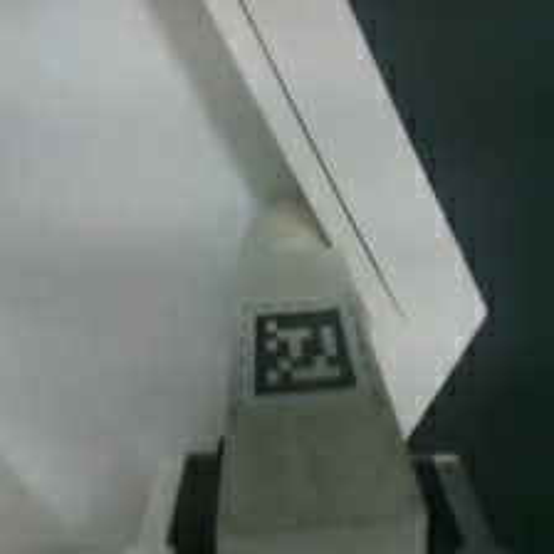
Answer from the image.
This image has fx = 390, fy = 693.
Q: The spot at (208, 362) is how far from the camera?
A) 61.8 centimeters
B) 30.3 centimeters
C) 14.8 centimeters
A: C)
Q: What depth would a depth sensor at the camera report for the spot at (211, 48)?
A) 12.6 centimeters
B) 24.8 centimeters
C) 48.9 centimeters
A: A)
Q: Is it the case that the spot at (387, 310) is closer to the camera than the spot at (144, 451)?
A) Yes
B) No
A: A)
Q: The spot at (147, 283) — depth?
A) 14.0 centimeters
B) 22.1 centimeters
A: A)
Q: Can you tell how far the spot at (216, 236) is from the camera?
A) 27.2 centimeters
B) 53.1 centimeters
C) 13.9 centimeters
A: C)
